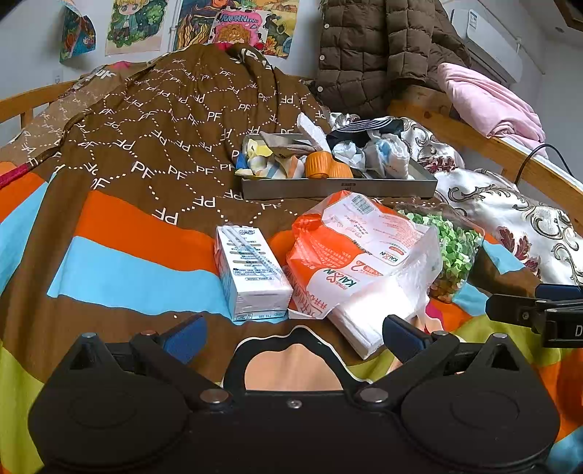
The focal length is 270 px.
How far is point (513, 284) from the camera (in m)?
0.268
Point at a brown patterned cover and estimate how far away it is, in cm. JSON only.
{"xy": [175, 138], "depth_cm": 43.6}
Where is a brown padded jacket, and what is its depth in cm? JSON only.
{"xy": [383, 47], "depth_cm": 72.1}
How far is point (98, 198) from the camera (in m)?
0.233
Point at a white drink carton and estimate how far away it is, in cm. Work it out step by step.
Position in the image: (251, 274)
Edge pixels: (221, 280), (279, 265)
Span in pixels = √((279 − 221)² + (280 − 265)²) = 60 px
Physical span ≈ 5.9 cm
Distance = focal length × physical span / span in pixels = 270 × 5.9 / 60 = 26.6 cm
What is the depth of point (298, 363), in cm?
22.0
